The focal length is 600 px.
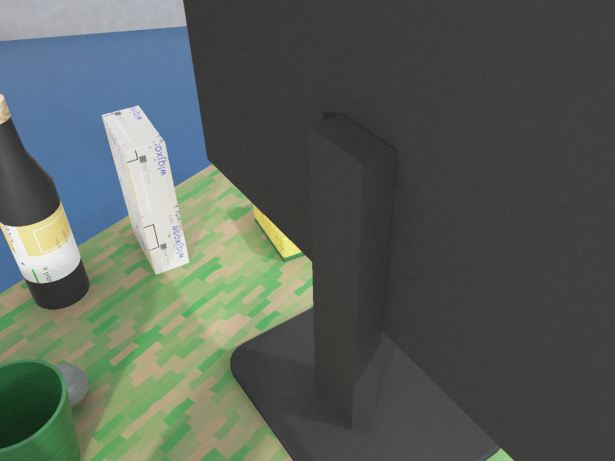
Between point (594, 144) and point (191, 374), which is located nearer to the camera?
point (594, 144)

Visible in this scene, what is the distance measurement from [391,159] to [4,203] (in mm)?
386

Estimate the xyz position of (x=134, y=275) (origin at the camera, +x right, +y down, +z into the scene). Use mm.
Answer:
(-196, 51, 680)

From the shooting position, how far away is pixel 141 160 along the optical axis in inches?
23.15

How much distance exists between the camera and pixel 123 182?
0.660 meters

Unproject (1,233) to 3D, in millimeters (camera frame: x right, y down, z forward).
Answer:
(-1123, 13, 2199)

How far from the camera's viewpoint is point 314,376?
556 mm

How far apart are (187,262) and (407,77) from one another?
435mm

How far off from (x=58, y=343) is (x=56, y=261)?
83 millimetres

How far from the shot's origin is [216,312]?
24.95 inches

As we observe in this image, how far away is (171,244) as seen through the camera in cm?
66.5

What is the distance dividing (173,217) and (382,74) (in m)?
0.368

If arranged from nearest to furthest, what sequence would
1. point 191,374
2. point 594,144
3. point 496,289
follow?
point 594,144
point 496,289
point 191,374

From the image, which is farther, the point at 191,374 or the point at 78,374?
the point at 191,374

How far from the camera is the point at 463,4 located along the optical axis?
0.883 feet

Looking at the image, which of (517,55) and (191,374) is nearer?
(517,55)

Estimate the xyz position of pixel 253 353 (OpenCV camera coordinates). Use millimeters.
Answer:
(-52, 118, 579)

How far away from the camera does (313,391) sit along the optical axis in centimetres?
54.3

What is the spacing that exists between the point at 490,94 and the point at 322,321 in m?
0.252

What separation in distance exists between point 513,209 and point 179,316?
0.424m

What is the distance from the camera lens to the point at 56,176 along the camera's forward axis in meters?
2.479

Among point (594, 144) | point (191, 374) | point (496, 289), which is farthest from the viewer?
point (191, 374)

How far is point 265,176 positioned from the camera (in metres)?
0.530
